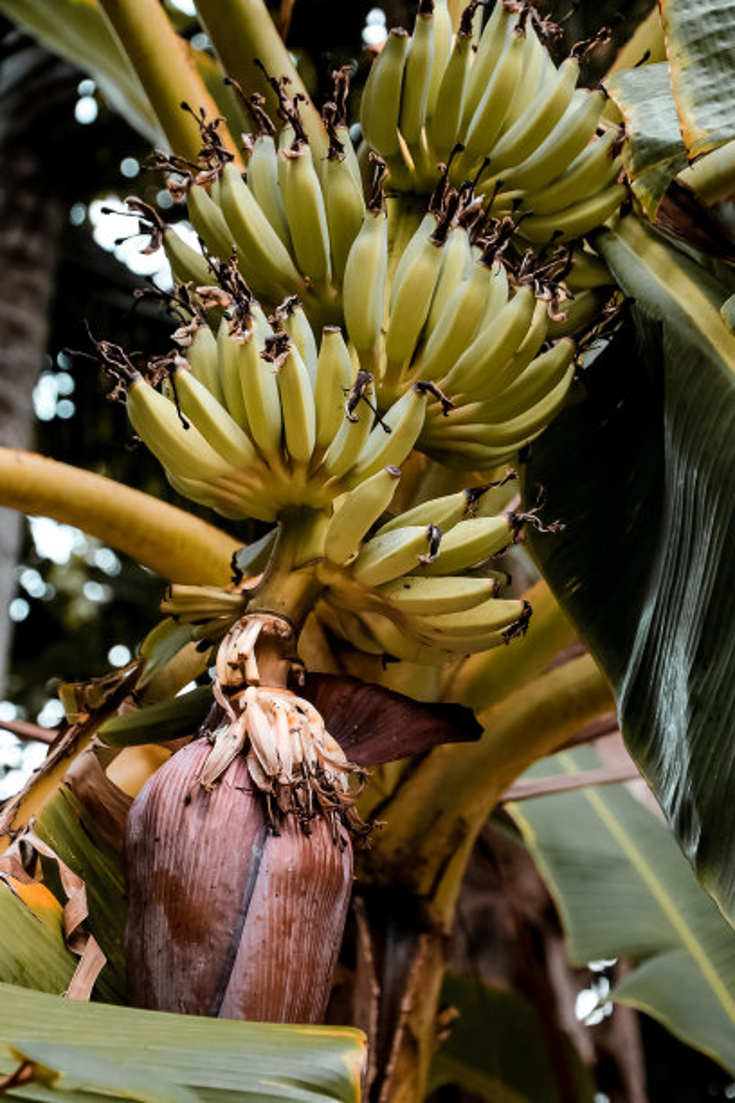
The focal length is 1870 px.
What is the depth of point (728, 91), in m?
1.595
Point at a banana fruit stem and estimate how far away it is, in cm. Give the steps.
Position in the image: (294, 568)
Endpoints: (280, 615), (310, 510)
Apparent span = √((310 - 280)² + (615 - 510)²) = 109 px
Actual span ≈ 8.9 cm
Depth = focal length · actual span / apparent span = 1870 · 8.9 / 109 = 152.7 cm
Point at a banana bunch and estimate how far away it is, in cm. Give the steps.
Position in the image: (384, 583)
Endpoints: (179, 622), (514, 539)
Apparent span = √((514 - 179)² + (622 - 539)²) = 345 px
Actual span ≈ 28.3 cm
Depth = focal length · actual span / apparent span = 1870 · 28.3 / 345 = 153.4 cm
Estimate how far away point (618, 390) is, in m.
1.775
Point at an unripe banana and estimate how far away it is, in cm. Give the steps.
Position in the image: (366, 289)
Endpoints: (362, 366), (372, 211)
Apparent span = √((372 - 362)² + (366 - 211)²) = 155 px
Actual span ≈ 13.0 cm
Depth = focal length · actual span / apparent span = 1870 · 13.0 / 155 = 156.8 cm
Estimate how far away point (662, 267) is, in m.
1.752
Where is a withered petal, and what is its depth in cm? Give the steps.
Position in the image: (384, 720)
Endpoints: (299, 692), (476, 739)
Apparent span = √((476 - 299)² + (739 - 692)²) = 183 px
Actual span ≈ 14.6 cm
Depth = focal length · actual span / apparent span = 1870 · 14.6 / 183 = 149.2 cm
